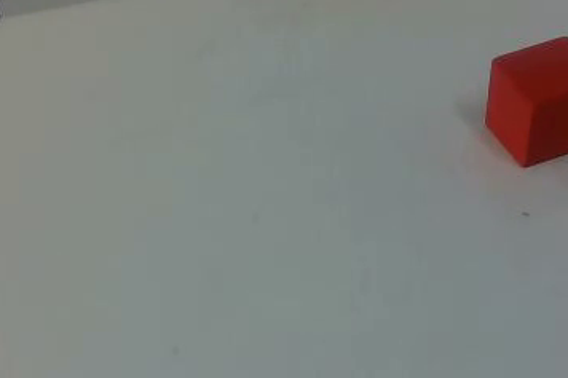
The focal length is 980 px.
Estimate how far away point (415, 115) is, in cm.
61.8
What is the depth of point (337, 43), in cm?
67.7
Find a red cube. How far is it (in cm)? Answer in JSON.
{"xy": [548, 90], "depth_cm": 54.7}
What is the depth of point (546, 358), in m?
0.49
